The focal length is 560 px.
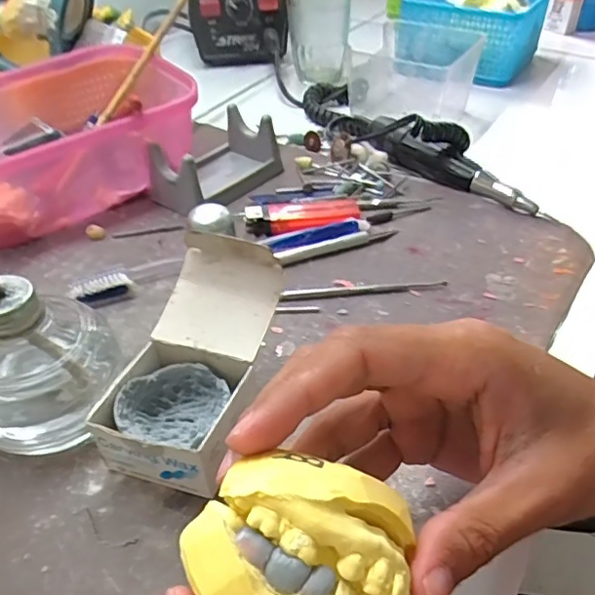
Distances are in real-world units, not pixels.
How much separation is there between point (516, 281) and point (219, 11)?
45.0cm

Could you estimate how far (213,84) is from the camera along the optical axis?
678mm

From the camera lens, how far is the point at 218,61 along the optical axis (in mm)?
673

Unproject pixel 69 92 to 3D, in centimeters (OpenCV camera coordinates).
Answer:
(-17.5, -15.2, 48.4)

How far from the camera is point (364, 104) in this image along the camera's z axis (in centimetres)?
56.7

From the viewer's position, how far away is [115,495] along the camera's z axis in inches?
9.45

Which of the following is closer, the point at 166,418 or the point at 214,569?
the point at 214,569

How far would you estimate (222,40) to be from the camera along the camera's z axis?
0.661 m

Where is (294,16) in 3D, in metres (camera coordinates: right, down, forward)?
(0.000, -0.260, 0.600)

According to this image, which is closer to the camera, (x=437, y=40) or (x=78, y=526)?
(x=78, y=526)

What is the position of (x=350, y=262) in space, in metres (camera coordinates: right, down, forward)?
(0.036, -0.018, 0.373)

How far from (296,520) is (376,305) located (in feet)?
0.720

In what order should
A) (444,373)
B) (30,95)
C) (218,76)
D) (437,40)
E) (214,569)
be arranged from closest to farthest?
1. (214,569)
2. (444,373)
3. (30,95)
4. (437,40)
5. (218,76)

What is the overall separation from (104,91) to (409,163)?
25.3 centimetres

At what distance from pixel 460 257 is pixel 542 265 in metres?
0.053

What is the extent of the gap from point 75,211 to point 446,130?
0.275 metres

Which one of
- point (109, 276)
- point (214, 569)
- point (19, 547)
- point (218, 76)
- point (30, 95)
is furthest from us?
point (218, 76)

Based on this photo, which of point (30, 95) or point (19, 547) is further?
point (30, 95)

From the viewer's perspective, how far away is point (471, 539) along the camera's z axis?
0.470 feet

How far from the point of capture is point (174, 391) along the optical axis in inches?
10.60

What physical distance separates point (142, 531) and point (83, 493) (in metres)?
0.036

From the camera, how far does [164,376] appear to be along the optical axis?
266mm

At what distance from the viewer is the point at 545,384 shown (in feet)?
0.556
